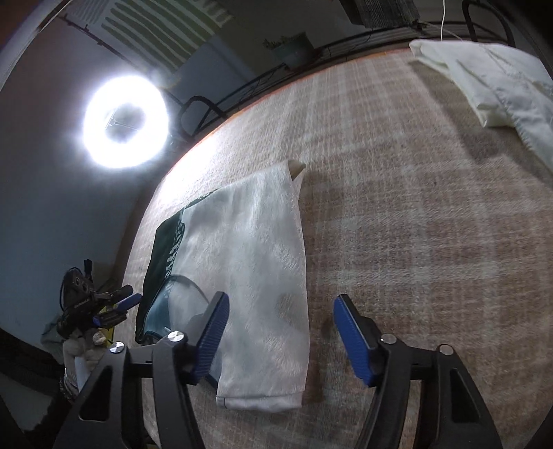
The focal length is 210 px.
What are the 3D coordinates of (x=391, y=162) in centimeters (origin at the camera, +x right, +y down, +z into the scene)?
(8.7, -6.1, 14.2)

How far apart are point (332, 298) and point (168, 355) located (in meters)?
0.10

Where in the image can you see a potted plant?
[294, 48]

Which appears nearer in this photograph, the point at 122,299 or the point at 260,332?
the point at 260,332

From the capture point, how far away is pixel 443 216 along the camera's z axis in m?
0.10

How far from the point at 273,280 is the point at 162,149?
59.2cm

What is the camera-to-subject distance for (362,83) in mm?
199

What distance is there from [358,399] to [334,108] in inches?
10.77

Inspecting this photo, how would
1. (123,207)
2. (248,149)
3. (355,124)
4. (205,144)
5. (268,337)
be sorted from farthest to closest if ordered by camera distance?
(123,207) → (205,144) → (248,149) → (355,124) → (268,337)

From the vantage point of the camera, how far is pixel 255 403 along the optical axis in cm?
10.8

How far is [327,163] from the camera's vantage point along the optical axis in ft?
0.59

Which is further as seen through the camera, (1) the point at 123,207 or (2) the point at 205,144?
(1) the point at 123,207

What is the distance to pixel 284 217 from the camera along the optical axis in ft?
0.51

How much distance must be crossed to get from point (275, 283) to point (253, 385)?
0.235 ft

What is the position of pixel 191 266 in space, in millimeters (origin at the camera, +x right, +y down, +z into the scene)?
(-91, 27, 208)

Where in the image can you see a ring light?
(126,121)

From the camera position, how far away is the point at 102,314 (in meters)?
0.28

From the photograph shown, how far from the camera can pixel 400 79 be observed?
0.17 m

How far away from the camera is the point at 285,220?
15.5 centimetres
